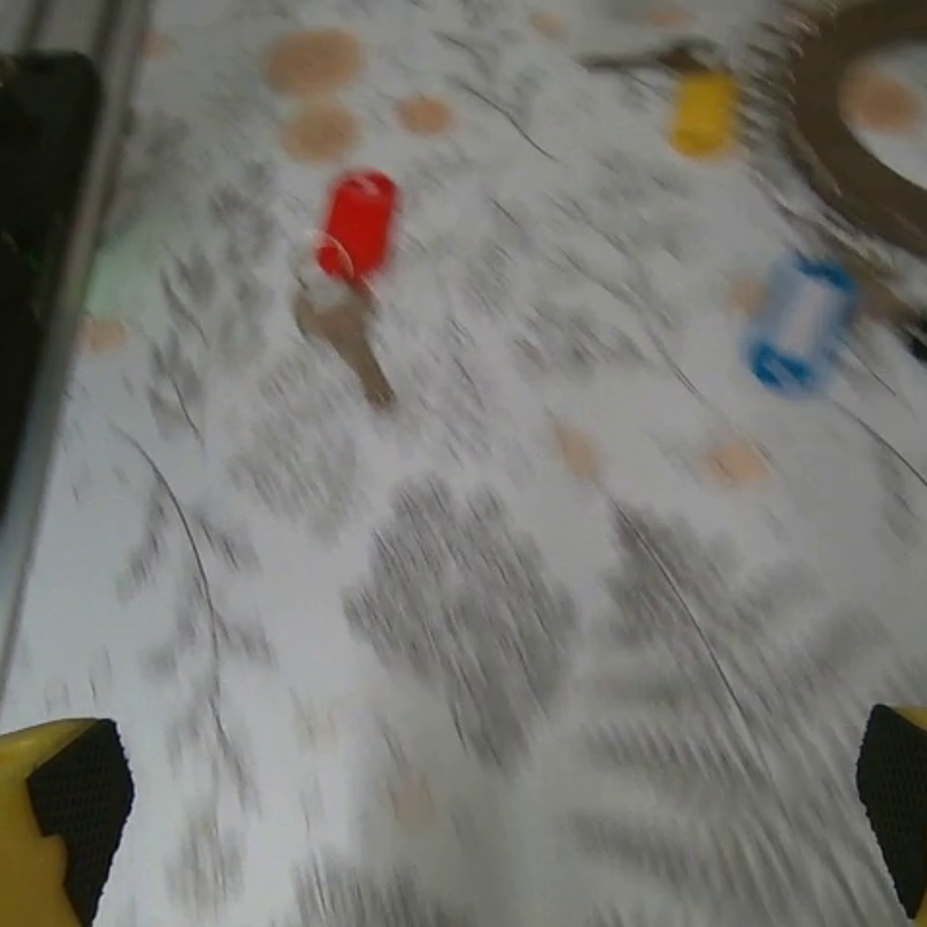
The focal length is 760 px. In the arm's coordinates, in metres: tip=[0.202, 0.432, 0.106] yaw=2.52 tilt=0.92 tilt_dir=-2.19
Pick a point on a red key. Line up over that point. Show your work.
Red key: pixel (365, 194)
Spot straight below the gripper: (492, 798)
Gap right in the picture ≈ -0.039 m
Gap up in the picture ≈ 0.187 m
Picture right, in the arm's axes = (cos(yaw), sin(yaw)) = (cos(2.52), sin(2.52)) = (-0.813, 0.582)
Picture up, in the arm's axes = (-sin(yaw), cos(yaw)) = (-0.582, -0.813)
Move = gap right × picture right + gap up × picture up = -0.039 × (-0.813, 0.582) + 0.187 × (-0.582, -0.813) = (-0.077, -0.175) m
Goal = tip + move = (0.202, 0.432) + (-0.077, -0.175) = (0.125, 0.257) m
Length of the move = √((-0.077)² + (-0.175)²) = 0.191 m
Lined up to begin with (within 0.02 m)? 0.191 ≥ 0.02, so no
